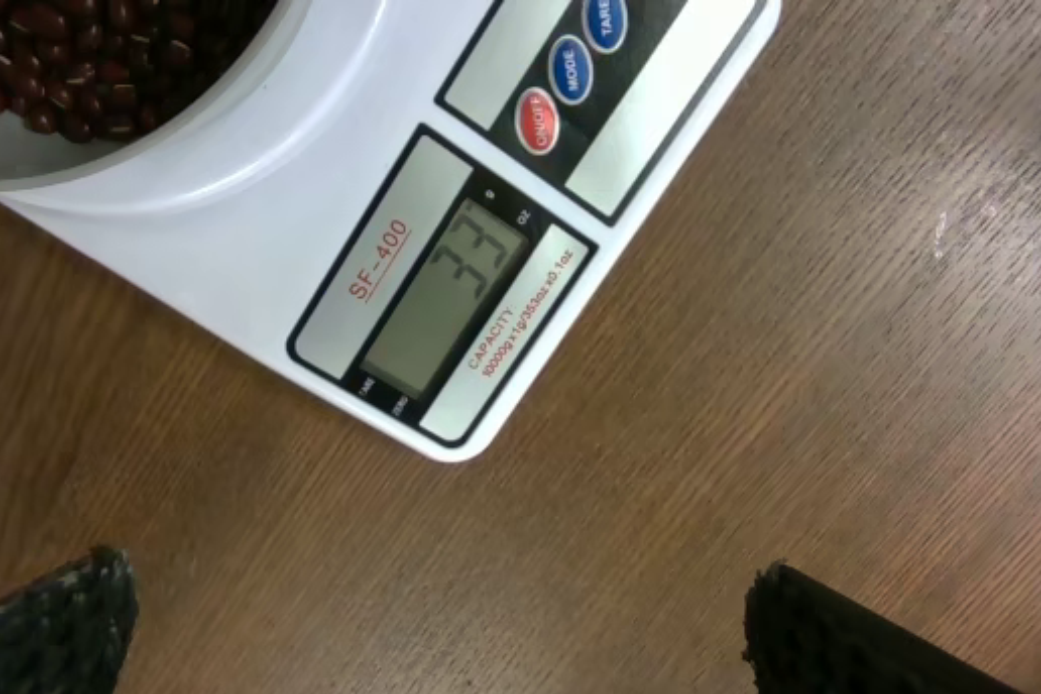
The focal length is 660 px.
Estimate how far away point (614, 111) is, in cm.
16.4
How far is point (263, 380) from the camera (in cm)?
19.6
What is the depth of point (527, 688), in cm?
21.7
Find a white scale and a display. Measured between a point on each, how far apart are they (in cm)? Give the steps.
White scale: pixel (382, 222), depth ≈ 16.5 cm
Display: pixel (481, 245), depth ≈ 17.0 cm
Offset across the image ≈ 2.6 cm
Depth offset = 17.0 − 16.5 = 0.5 cm
Total distance = √(offset across the image² + depth offset²) = √(2.6² + 0.5²) = 2.6 cm
